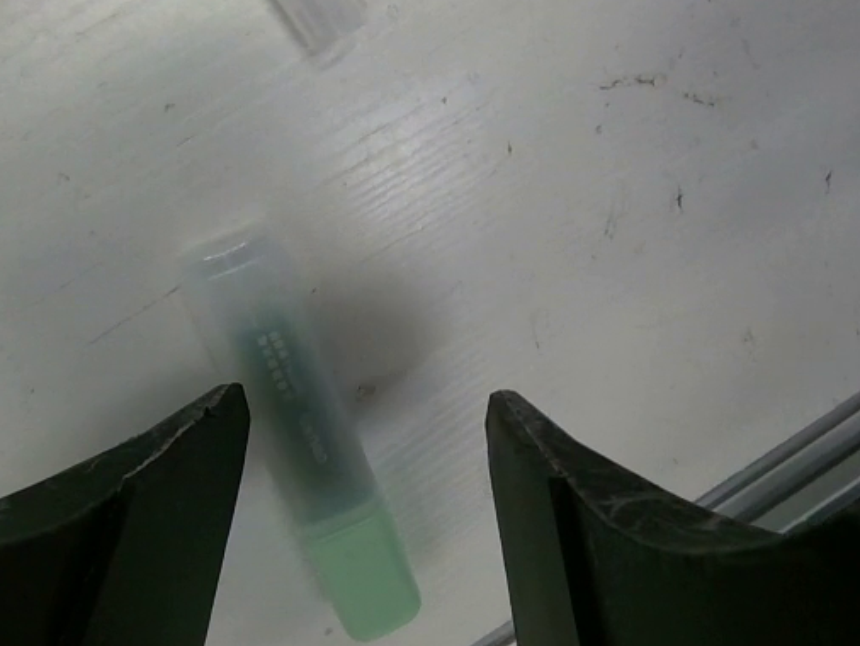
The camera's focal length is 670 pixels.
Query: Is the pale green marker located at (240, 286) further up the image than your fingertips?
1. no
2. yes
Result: 2.
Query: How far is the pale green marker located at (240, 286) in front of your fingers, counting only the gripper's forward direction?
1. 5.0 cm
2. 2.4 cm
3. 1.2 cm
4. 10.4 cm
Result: 2.
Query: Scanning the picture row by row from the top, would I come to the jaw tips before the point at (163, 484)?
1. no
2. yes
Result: 2.
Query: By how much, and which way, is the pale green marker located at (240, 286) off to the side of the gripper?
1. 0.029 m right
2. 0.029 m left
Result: 2.
